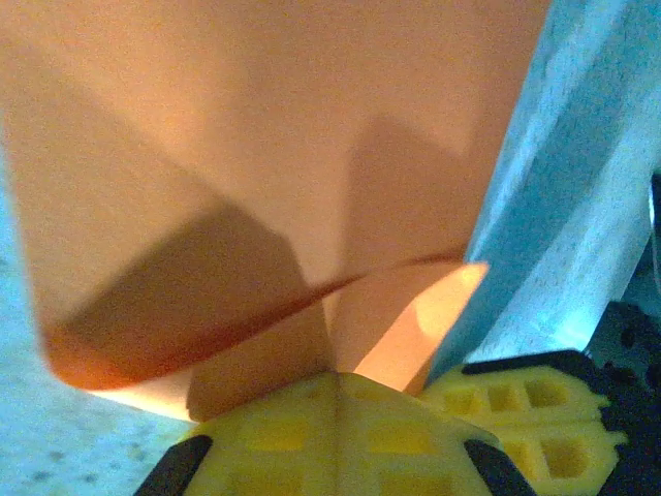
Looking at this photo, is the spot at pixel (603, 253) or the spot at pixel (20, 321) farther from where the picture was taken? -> the spot at pixel (603, 253)
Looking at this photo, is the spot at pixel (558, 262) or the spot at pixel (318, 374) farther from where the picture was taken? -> the spot at pixel (558, 262)
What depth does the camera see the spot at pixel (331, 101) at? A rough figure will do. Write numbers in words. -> six centimetres
